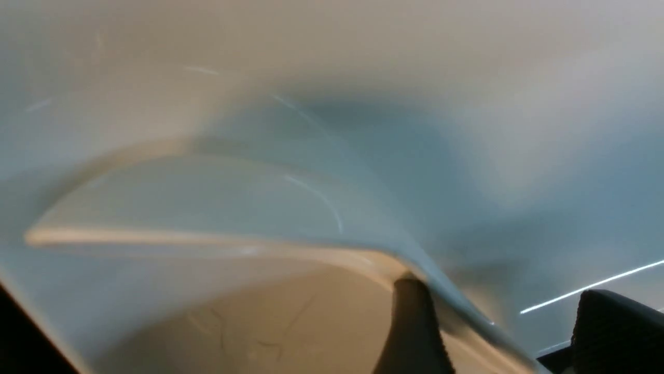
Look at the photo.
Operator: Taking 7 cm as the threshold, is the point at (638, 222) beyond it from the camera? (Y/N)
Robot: Y
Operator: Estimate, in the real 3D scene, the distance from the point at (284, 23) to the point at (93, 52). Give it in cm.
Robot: ~3.4 cm
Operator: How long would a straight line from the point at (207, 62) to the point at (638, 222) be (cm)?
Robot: ~13.6 cm
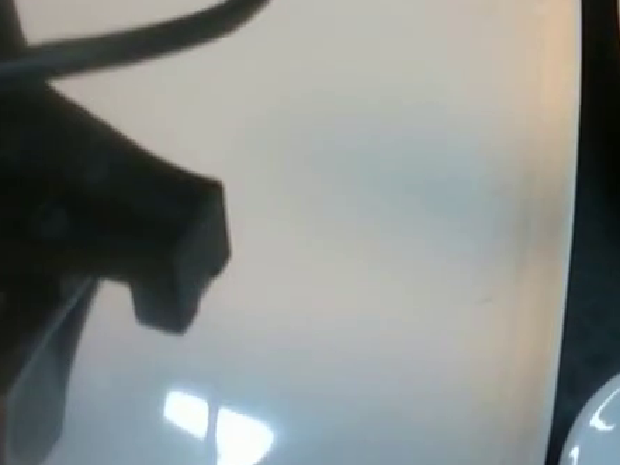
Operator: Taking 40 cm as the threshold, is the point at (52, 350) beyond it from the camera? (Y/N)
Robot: N
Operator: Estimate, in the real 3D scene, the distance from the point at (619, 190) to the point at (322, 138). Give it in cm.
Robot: ~8.9 cm
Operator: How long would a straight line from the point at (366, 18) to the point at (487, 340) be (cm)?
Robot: ~11.0 cm
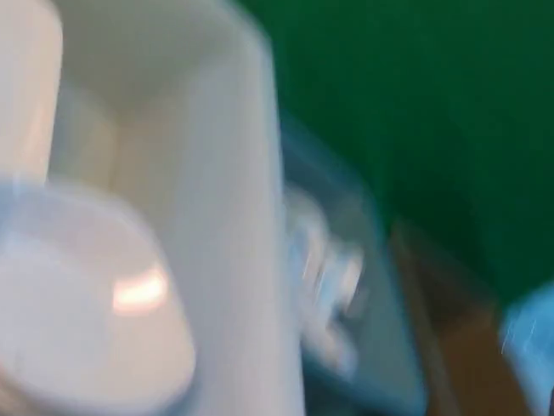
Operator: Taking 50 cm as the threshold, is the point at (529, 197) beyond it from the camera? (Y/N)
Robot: Y
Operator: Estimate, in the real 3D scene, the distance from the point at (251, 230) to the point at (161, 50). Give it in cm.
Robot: ~22.5 cm
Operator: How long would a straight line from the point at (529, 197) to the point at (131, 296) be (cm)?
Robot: ~56.2 cm
